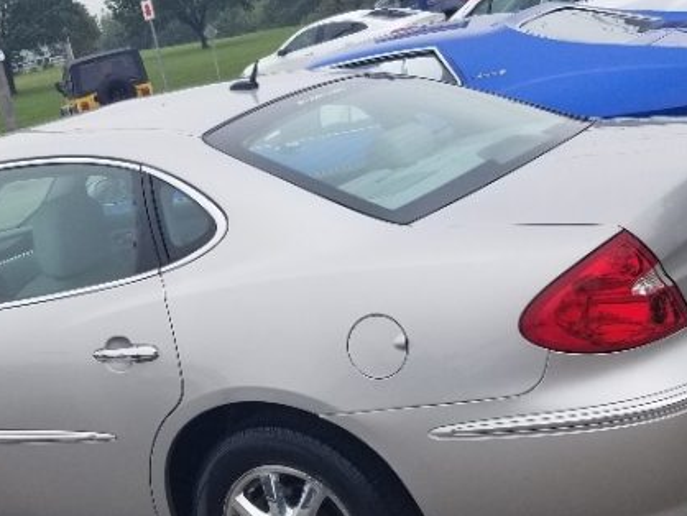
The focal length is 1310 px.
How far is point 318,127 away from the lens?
4000 mm

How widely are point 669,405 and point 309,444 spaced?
0.89m

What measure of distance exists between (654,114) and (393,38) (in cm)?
197

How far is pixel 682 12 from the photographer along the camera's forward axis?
28.7ft

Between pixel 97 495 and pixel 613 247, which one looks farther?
pixel 97 495

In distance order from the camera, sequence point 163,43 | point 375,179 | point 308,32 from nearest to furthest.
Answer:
point 375,179 < point 308,32 < point 163,43

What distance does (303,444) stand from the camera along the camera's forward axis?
3333mm

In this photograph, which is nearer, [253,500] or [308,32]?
[253,500]

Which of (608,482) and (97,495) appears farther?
(97,495)

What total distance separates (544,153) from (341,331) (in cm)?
101

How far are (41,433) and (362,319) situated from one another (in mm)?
1170

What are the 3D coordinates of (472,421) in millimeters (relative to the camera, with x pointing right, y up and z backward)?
(310, -394, -3146)

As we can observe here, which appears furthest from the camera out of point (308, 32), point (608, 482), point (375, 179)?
point (308, 32)

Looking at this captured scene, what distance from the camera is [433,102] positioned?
433 centimetres

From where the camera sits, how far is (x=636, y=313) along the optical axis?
3.17 meters

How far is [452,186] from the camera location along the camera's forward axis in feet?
11.9

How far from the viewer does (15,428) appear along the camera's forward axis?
388 cm

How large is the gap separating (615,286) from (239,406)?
103 cm

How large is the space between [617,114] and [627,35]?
47.5 inches

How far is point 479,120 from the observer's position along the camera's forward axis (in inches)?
166

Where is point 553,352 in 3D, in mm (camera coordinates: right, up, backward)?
(495, -225, -3119)

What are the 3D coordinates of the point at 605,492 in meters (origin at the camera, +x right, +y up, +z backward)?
(0.62, -0.56, -3.12)

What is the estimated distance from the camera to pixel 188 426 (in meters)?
3.54
